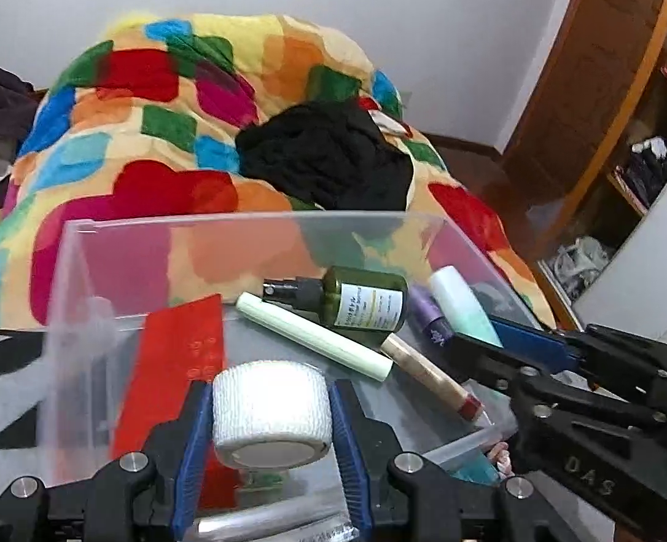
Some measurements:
Report the depth value at the surface at <551, 307>.
A) 2.53 m
B) 1.40 m
C) 4.56 m
D) 8.21 m
=> B) 1.40 m
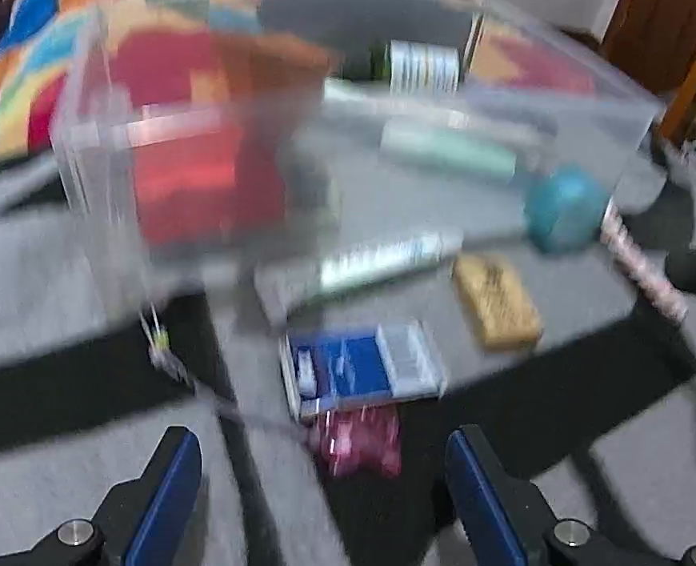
Report the depth value at the surface at <574, 78>.
A) 0.25 m
B) 0.47 m
=> A) 0.25 m
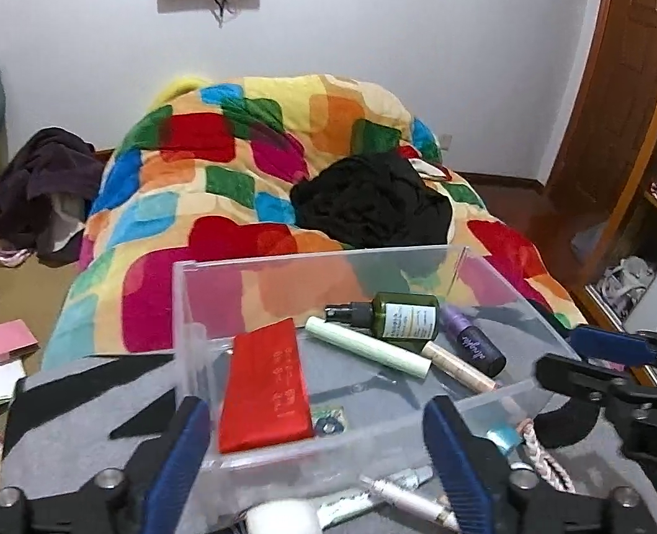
Report the depth value at the surface at <12, 180>.
A) 1.02 m
B) 1.63 m
C) 0.41 m
D) 0.64 m
=> D) 0.64 m
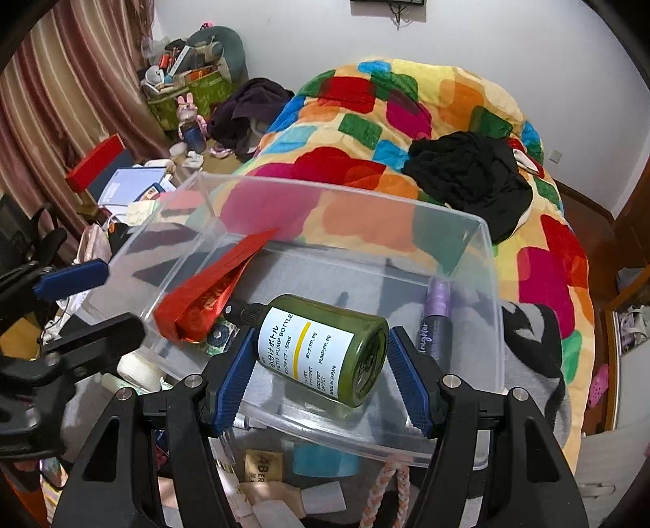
Report the depth value at the surface at <263, 330>.
A) 0.03 m
B) 0.06 m
C) 0.11 m
=> C) 0.11 m
